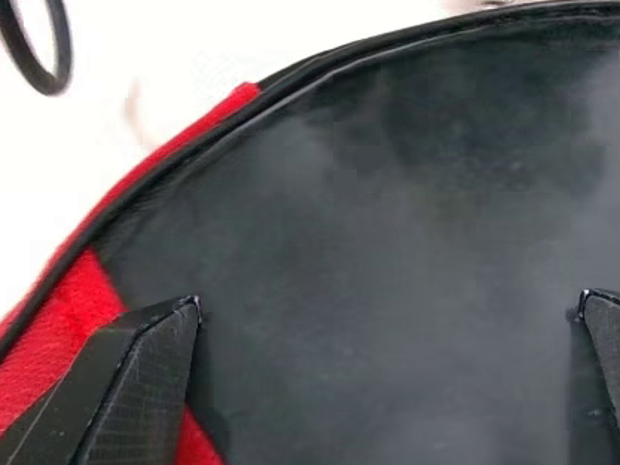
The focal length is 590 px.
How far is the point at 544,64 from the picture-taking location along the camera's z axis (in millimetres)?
128

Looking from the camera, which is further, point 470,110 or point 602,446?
point 470,110

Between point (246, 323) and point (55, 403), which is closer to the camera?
point (55, 403)

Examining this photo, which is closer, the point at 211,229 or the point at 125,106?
the point at 211,229

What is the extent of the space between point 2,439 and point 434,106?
9.9 cm

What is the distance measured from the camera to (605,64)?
0.417 feet

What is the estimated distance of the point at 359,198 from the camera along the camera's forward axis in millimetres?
116

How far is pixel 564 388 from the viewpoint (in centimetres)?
9.8

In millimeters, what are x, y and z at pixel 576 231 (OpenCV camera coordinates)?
(52, 0, 113)

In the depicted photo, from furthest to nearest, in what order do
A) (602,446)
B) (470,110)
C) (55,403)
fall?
(470,110), (602,446), (55,403)

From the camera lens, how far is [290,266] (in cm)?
10.9

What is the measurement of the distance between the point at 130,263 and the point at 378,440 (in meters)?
0.054

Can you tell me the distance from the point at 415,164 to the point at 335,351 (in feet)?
0.140

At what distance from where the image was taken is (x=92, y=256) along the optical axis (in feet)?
0.350

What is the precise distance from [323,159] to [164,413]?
2.34 inches

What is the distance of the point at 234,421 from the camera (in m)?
0.097

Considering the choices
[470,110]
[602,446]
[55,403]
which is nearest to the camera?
[55,403]

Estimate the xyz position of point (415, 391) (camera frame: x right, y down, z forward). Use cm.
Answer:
(1.8, 2.7, 9.8)

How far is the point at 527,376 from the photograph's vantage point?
0.326 feet

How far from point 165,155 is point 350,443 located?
64 mm

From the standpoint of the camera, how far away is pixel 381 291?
108 millimetres

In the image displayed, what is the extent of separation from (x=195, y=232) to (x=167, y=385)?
0.036 meters

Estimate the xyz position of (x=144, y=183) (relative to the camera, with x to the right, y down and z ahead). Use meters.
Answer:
(-0.031, -0.009, 0.113)
